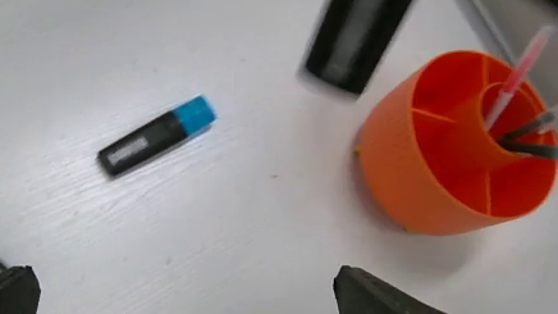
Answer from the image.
The true width of the blue-capped marker @ column 192, row 118 is 1 in.
Based on the photo, the length of the blue-capped marker @ column 192, row 118 is estimated at 4 in.
From the lens, the blue-capped marker @ column 192, row 118 is about 17 in away.
A straight line from the blue-capped marker @ column 192, row 118 to the orange tub @ column 411, row 150 would be 7 in long.
